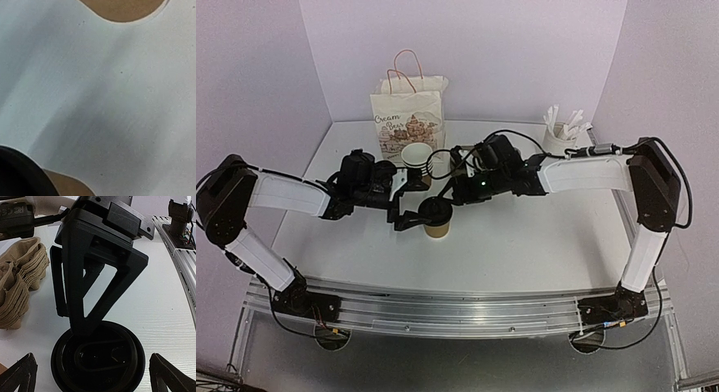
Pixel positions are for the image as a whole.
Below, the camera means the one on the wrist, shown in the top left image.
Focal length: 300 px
Which lies at a shorter distance from the camera: the surface at (22,75) or the surface at (182,0)? Format: JSON
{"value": "surface at (182,0)"}
From the surface at (73,97), how far is the surface at (85,42), in cm? Format: JSON
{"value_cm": 4.3}
Estimate the camera's range to the surface at (59,128). I need it in cm. Format: JSON
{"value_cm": 21.9}
How far from the surface at (22,75) is the surface at (76,80), in cm? Format: JSON
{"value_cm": 5.0}
What depth does the camera see the surface at (73,97) at, in cm? Format: JSON
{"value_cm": 22.1}
depth from camera for the surface at (76,80)
I need it in cm. Format: JSON
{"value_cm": 22.3}
